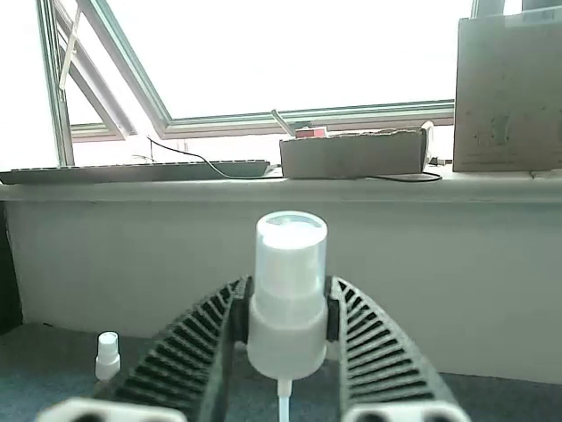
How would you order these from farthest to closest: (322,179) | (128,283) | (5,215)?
(5,215) → (128,283) → (322,179)

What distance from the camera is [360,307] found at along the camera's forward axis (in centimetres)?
11.2

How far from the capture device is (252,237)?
1.911ft

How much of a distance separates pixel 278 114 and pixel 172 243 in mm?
409

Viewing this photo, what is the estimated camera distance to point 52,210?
2.265 feet

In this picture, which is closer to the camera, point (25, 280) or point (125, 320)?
point (125, 320)

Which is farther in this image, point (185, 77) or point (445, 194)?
point (185, 77)

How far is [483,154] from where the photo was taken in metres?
0.49

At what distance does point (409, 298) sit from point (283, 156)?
9.84 inches

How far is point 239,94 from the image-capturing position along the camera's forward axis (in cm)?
95.7

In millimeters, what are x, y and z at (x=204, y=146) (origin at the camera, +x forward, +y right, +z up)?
(1032, -195, 164)

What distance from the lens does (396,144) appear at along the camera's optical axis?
451mm

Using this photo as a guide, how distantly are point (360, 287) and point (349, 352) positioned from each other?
1.533 feet

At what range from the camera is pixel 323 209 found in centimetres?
53.7

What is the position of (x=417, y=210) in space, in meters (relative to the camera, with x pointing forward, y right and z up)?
(0.499, 0.170, 0.001)

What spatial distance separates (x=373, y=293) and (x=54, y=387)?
46.4 centimetres

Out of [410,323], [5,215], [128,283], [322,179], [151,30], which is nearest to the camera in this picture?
[322,179]

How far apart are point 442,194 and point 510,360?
24.1 cm

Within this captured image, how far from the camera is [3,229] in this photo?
0.73m

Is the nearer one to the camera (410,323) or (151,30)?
(410,323)

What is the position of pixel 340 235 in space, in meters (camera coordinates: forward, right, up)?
(0.539, 0.080, -0.034)

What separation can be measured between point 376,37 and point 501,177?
19.24 inches

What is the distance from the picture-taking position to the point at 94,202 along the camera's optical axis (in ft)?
2.16
